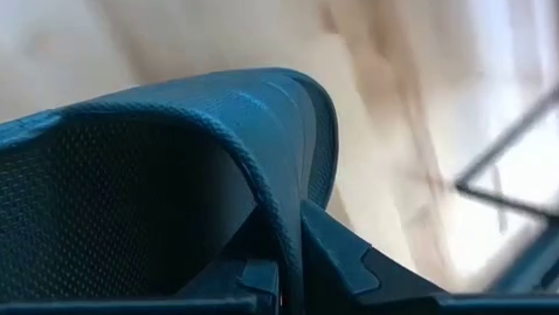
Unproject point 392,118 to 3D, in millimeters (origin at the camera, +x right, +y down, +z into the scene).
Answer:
(90, -31, 307)

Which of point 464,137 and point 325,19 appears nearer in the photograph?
point 325,19

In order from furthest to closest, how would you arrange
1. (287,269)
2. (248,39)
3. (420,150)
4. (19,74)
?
1. (420,150)
2. (248,39)
3. (19,74)
4. (287,269)

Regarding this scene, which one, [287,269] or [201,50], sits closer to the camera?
[287,269]

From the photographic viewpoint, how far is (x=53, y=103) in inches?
6.99

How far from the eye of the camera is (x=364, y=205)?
0.31 meters

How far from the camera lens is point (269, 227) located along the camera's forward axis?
0.244 feet

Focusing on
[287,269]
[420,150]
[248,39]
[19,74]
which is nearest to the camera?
[287,269]

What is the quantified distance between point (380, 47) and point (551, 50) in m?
0.25

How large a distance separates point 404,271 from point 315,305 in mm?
22

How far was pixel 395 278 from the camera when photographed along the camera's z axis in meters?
0.06

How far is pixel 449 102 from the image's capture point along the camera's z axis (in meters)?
0.34

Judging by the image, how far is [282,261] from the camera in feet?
0.24

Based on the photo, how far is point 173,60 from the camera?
0.20 meters

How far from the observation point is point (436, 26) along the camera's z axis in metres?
0.31

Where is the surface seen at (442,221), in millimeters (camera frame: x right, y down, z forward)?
(155, 61, 371)

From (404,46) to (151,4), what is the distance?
194 millimetres

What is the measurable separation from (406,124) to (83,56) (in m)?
0.24

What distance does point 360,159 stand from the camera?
0.30m

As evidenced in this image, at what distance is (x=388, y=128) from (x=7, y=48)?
0.26 metres

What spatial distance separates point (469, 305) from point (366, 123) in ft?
0.86

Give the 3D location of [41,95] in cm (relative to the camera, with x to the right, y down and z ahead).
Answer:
(-11.4, -3.0, 17.4)

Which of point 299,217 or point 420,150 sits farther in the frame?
point 420,150
